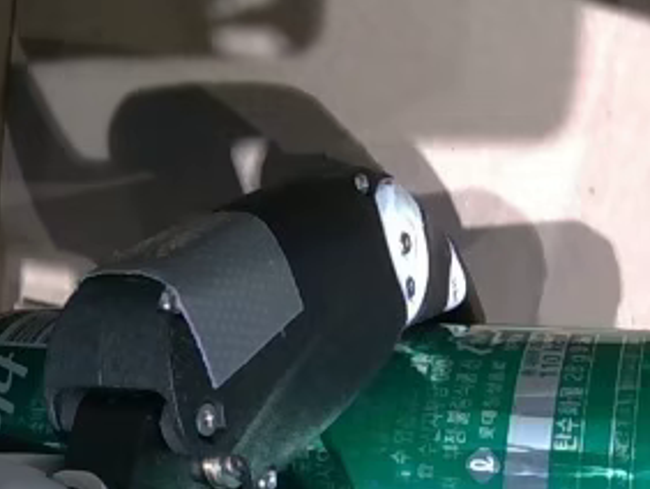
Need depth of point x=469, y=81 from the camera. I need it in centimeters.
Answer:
It's 20.3 cm away.
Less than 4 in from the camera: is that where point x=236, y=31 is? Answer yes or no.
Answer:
No.
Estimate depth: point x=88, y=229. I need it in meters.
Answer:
Roughly 0.215 m from the viewpoint.
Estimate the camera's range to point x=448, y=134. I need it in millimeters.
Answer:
Looks like 208 mm.
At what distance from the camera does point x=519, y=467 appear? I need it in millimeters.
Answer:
Around 116 mm.
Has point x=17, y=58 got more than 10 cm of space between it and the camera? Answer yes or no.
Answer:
Yes.
